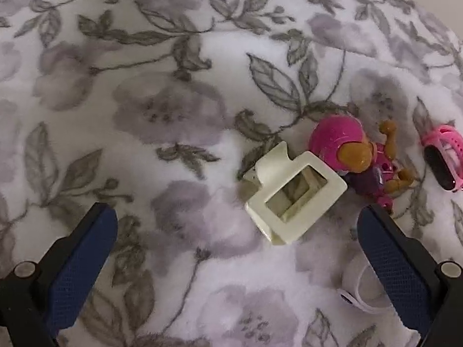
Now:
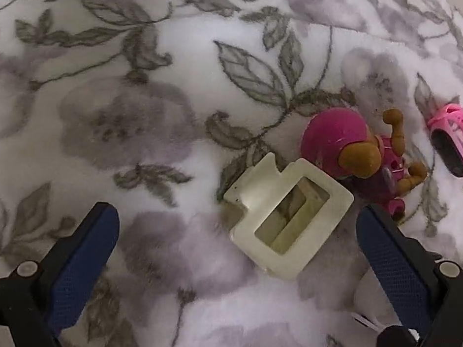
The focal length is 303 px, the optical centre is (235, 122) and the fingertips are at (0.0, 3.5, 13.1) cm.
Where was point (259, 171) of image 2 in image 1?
[272, 155]
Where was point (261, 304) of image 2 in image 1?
[263, 270]
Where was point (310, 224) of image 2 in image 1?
[308, 202]
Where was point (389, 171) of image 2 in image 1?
[379, 170]
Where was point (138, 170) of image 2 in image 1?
[177, 148]
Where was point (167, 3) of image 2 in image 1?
[210, 17]
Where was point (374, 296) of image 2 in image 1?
[359, 276]
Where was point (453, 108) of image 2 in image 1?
[447, 129]
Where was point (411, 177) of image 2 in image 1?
[399, 180]
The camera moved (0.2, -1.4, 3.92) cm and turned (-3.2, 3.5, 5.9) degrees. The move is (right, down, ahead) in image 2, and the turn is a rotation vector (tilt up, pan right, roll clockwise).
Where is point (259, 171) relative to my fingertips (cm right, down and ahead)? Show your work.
Match in image 1: (272, 155)
Lens distortion: small
Corrected for the turn = (272, 155) rotated by (3.2, -3.5, -5.9) degrees = (256, 135)
Shift in y = 135 - 171 = -36 px
Pixels from centre = 135 - 122 = 13 px
Depth = (focal length * move down - pixels from centre * move ahead) / shift = (303 * (-1.4) - 13 * 3.92) / (-36) = (-424.2 - 50.96) / (-36) = -475.16 / (-36) = 13.2 cm
Right of the camera = (x - centre x) * depth / focal length = (259 - 235) * 13.2 / 303 = 1.0 cm
Down from the camera = (y - centre y) * depth / focal length = (171 - 122) * 13.2 / 303 = 2.1 cm
Offset = (right, down, depth) - fingertips = (1.0, 2.1, 13.2) - (0.0, 3.5, 13.1) = (1.0, -1.4, 0.1) cm
Between the fingers? maybe
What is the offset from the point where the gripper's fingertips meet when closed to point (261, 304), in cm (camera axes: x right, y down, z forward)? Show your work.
Match in image 1: (263, 270)
Lens distortion: too large to triangulate
Depth by eye ~ 13.2 cm
Right of the camera ~ 1.3 cm
Down from the camera ~ 9.1 cm
Offset = (right, down, depth) - fingertips = (1.3, 9.1, 13.2) - (0.0, 3.5, 13.1) = (1.3, 5.6, 0.1) cm
Between the fingers? no
